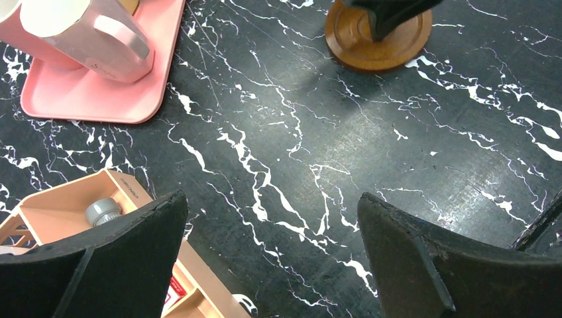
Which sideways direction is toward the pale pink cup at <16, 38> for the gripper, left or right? left
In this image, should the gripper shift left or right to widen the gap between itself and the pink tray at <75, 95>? right
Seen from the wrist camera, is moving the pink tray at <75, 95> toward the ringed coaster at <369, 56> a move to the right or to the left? right
